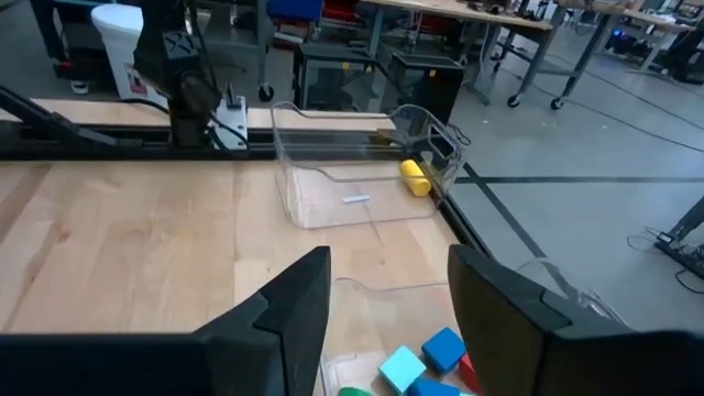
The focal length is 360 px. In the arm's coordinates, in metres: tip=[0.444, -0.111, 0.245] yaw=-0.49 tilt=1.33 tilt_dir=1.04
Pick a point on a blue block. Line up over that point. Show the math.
Blue block: at (443, 348)
Spot straight below the gripper: below the image
Offset right in the image ~ 0.106 m
Offset up in the image ~ 0.121 m
Image right, in the arm's axes = (cos(yaw), sin(yaw)) = (cos(-0.49), sin(-0.49)) = (0.882, -0.471)
Image up, in the arm's axes = (-sin(yaw), cos(yaw)) = (0.471, 0.882)
Move = offset right * image right + offset up * image up = 0.106 * (0.882, -0.471) + 0.121 * (0.471, 0.882) = (0.150, 0.057) m
Target = tip + move = (0.444, -0.111) + (0.150, 0.057) = (0.594, -0.054) m
Distance to move = sqrt(0.150**2 + 0.057**2) = 0.160 m
Lined up already (within 0.02 m)? 0.160 >= 0.02, so no
